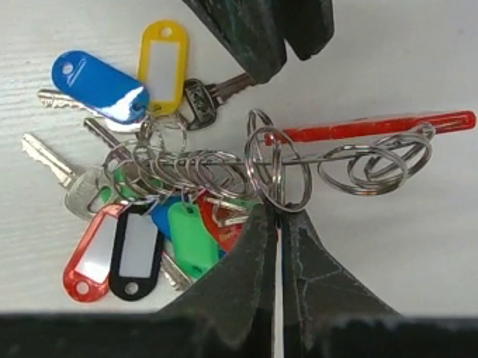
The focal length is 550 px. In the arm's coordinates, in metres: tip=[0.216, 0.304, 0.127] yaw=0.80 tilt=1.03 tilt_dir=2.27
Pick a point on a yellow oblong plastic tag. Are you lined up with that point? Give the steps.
Yellow oblong plastic tag: at (163, 66)
Going straight down, the gripper lands at: (245, 219)
Offset right in the picture ≈ -0.039 m
Offset up in the picture ≈ 0.073 m
Picture right, in the arm's axes = (cos(yaw), sin(yaw)) = (cos(0.80), sin(0.80)) = (0.697, 0.717)
Picture up, in the arm's axes = (-sin(yaw), cos(yaw)) = (-0.717, 0.697)
Move = offset right × picture right + offset up × picture up = -0.039 × (0.697, 0.717) + 0.073 × (-0.717, 0.697) = (-0.080, 0.023) m
New position = tip + move = (0.216, 0.304) + (-0.080, 0.023) = (0.136, 0.327) m
Distance to move = √((-0.080)² + 0.023²) = 0.083 m
Lined up (within 0.02 m)? 0.083 ≥ 0.02, so no
